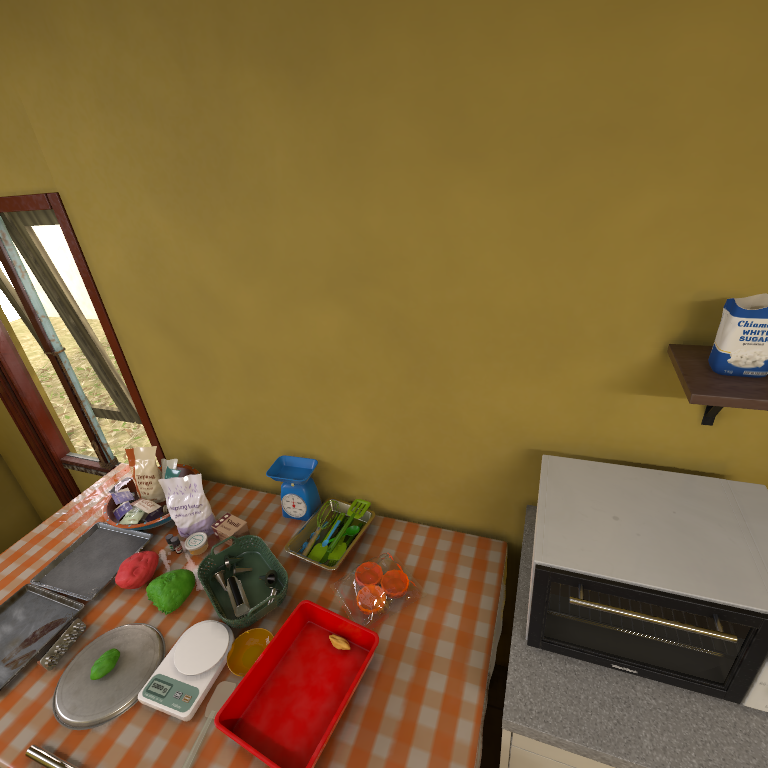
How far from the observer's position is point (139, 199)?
1.348 meters

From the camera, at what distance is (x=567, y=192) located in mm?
957

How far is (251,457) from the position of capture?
1754 millimetres

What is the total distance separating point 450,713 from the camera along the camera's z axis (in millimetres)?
1048

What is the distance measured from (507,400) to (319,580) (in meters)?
0.813

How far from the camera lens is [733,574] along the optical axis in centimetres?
81.9

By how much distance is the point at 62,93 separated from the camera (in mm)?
1265

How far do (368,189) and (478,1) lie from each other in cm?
41.7

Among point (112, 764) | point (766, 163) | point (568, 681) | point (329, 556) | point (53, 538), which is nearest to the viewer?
point (766, 163)

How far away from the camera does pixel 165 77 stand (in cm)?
114.0

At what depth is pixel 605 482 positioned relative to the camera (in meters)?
1.057

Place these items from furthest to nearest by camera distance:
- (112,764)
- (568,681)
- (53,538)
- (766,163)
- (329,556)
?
(53,538), (329,556), (112,764), (568,681), (766,163)

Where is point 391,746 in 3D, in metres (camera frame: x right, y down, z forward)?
(0.017, 0.819, 1.001)

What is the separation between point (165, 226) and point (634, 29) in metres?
1.267

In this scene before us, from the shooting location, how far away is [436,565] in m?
1.415

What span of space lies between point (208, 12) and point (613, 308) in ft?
3.834

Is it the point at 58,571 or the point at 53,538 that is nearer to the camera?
the point at 58,571

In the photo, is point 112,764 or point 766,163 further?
point 112,764

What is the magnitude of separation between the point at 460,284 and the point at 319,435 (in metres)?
0.746

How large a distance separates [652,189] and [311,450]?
1.255m

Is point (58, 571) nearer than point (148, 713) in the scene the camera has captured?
No

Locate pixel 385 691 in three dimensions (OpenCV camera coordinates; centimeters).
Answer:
(0.4, 76.5, 110.3)

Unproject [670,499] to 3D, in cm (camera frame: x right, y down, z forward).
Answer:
(64.1, 25.9, 99.3)
